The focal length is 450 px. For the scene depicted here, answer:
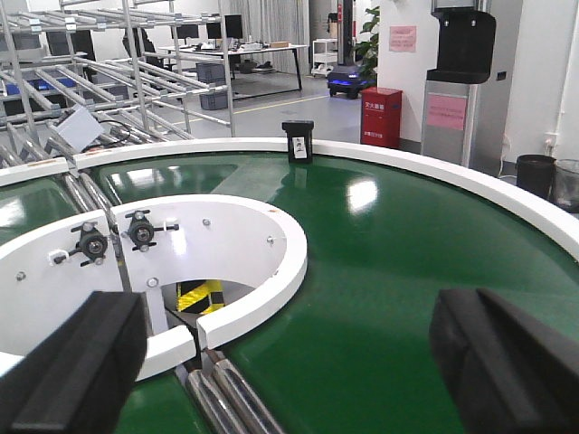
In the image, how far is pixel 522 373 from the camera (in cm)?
9.3

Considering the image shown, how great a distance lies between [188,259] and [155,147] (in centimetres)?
58.1

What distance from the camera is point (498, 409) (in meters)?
0.089

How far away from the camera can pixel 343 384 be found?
1.927ft

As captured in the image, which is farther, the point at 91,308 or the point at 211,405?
the point at 211,405

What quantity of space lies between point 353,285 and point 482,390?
709mm

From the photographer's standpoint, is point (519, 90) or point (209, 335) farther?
point (519, 90)

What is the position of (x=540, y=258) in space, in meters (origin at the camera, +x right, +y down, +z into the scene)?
(0.468, 0.105, 0.839)

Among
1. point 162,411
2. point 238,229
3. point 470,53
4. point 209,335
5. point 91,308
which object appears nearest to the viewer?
point 91,308

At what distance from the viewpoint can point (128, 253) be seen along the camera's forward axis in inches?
43.09

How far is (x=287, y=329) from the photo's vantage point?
2.274 feet

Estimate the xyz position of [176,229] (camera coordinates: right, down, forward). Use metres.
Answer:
(-0.278, 0.068, 1.112)

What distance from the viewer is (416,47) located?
11.689 feet

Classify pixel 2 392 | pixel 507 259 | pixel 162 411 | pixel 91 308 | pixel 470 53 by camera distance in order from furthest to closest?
pixel 470 53 > pixel 507 259 > pixel 162 411 > pixel 91 308 > pixel 2 392

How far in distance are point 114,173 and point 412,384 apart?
1165mm

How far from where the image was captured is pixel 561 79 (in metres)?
2.707

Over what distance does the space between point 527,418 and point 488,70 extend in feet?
9.963

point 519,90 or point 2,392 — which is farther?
point 519,90

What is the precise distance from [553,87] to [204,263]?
8.480 feet

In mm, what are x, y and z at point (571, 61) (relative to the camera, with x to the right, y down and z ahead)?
(1654, -827, 2640)

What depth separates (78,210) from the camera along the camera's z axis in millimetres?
1176

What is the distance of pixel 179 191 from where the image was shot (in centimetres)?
126.4

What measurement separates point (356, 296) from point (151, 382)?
0.348 m
